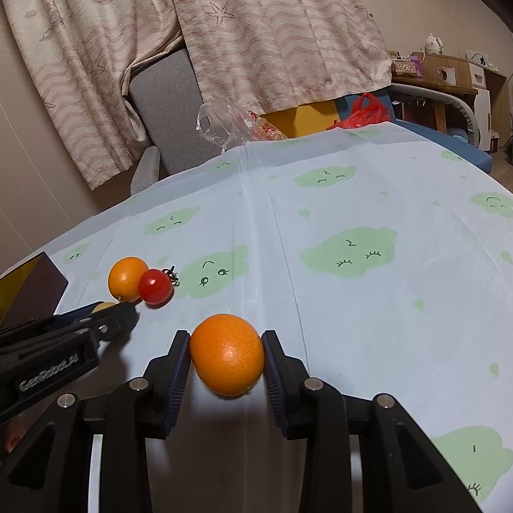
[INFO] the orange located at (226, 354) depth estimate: 10.2 cm
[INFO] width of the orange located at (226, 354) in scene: 3.3 cm
